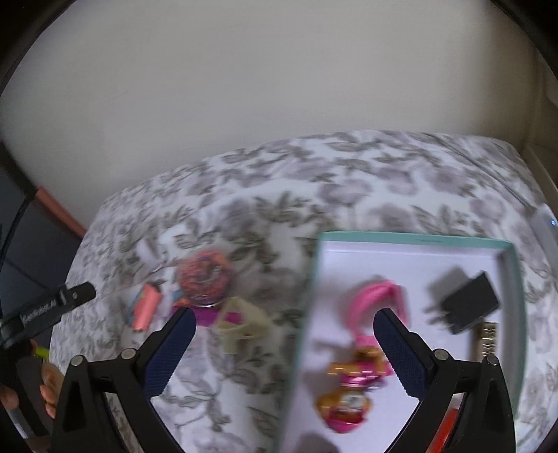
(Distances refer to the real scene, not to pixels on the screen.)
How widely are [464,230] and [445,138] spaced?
0.660 ft

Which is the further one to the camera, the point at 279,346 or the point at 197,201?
the point at 197,201

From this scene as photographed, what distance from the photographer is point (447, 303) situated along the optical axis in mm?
144

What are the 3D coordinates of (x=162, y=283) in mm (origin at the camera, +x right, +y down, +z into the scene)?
(-181, 58, 284)

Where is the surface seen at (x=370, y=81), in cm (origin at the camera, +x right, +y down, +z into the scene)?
(14.7, -27.6, 26.0)

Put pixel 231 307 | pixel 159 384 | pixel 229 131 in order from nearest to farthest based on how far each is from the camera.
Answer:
pixel 159 384 < pixel 231 307 < pixel 229 131

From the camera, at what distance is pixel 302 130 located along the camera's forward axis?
0.37 meters

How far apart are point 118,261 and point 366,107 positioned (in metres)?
0.58

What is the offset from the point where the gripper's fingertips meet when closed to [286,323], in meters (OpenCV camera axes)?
(0.003, 0.042, 0.076)

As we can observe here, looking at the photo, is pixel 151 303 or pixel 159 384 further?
pixel 151 303

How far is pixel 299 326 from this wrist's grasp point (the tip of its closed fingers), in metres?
0.08

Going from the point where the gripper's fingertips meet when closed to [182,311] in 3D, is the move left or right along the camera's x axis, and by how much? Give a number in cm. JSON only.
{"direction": "left", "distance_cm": 4.9}

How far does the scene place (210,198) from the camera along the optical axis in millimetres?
350

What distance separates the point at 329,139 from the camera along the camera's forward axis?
336 millimetres

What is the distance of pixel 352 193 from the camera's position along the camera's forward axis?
0.854 ft

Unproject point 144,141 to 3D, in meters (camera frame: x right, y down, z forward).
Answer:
(-0.368, -0.277, 0.432)

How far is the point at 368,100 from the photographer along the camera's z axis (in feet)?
0.95

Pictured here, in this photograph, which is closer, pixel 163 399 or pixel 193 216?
pixel 163 399

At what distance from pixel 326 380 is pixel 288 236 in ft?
0.54

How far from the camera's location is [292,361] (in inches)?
7.20

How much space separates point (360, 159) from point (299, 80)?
6.99 inches

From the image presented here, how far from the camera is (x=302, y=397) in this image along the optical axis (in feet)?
0.52

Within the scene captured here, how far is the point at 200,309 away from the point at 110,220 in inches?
20.89

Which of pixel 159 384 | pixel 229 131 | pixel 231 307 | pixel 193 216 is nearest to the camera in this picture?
pixel 159 384

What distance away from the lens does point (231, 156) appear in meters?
0.40

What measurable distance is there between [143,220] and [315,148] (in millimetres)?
386

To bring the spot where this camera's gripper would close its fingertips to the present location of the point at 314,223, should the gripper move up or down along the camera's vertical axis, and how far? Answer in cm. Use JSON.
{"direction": "up", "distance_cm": 6.2}
